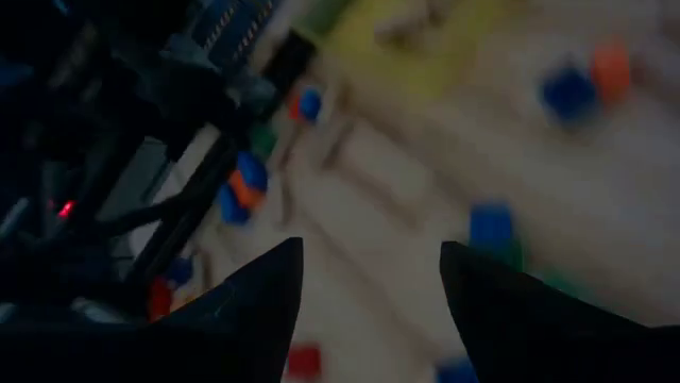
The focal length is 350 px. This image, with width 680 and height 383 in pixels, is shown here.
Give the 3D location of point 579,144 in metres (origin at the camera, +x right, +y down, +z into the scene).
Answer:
(0.203, -0.043, 0.296)

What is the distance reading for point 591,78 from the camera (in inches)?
10.70

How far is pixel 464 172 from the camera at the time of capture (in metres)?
0.347

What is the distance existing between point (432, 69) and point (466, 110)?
0.246ft

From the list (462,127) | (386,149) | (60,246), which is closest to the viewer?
(462,127)

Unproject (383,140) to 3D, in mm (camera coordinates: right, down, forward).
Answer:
(47, -64, 420)

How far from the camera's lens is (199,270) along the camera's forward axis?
0.528 meters

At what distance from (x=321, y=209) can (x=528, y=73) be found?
273 mm

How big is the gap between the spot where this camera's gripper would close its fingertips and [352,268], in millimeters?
287

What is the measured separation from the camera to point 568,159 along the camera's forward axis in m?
0.297

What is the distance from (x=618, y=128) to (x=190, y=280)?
0.558 m

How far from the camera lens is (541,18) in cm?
35.1

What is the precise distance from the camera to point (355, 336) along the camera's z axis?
36.0cm

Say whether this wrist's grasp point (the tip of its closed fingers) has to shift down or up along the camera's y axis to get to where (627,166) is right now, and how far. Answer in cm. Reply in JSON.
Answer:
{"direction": "up", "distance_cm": 4.0}

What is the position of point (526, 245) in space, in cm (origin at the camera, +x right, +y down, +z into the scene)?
(15.6, 4.4, 29.5)

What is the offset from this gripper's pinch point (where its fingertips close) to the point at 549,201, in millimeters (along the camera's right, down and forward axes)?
(166, -12, 186)

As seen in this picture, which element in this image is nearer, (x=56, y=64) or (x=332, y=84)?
(x=56, y=64)

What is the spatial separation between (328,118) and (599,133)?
30.0 centimetres

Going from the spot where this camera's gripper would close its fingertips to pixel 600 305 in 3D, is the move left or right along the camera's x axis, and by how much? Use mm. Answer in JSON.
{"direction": "right", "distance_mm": 180}

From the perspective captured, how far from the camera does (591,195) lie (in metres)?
0.279

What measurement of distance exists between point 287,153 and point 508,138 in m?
0.303

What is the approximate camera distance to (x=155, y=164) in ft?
2.866

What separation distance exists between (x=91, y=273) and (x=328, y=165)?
448mm

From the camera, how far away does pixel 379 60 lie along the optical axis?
46.4 centimetres

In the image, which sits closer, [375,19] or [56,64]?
[56,64]

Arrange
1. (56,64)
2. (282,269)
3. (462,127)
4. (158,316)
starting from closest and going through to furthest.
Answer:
(282,269), (56,64), (462,127), (158,316)

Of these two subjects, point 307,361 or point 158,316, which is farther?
point 158,316
